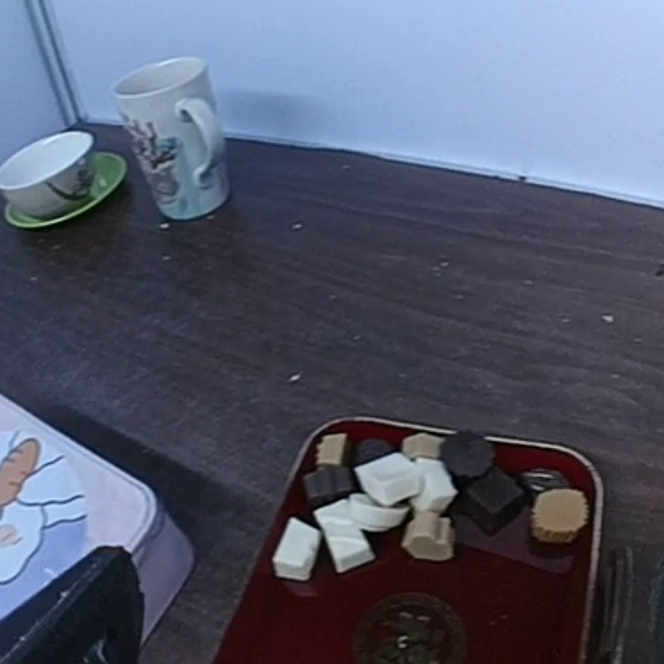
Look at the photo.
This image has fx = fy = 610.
> Estimate how far the lid sits to the left or right of the gripper tips. Measure in cm.
The horizontal offset in the image from the tool tip to the lid is 21cm to the left.
> How far is the tray at (491, 620) from the end effector fingertips? Measure in cm.
The gap from the gripper tips to the tray at (491, 620) is around 21cm.
> How much does the wrist need to advance for the fingertips to be even with the lid? Measure in cm.
Along where the gripper points, the separation between its tips and the lid is 13cm.
> Quick check: fingertips to the chocolate at (468, 454), along the approach axis, how far? Measure in cm.
To be level with the chocolate at (468, 454), the gripper must still advance 18cm.
> To get my fingers lined up with the chocolate at (468, 454), which way and how far do I move sideways? Measure in cm.
Seen from the wrist camera, the chocolate at (468, 454) is offset from the fingertips by 4cm to the right.
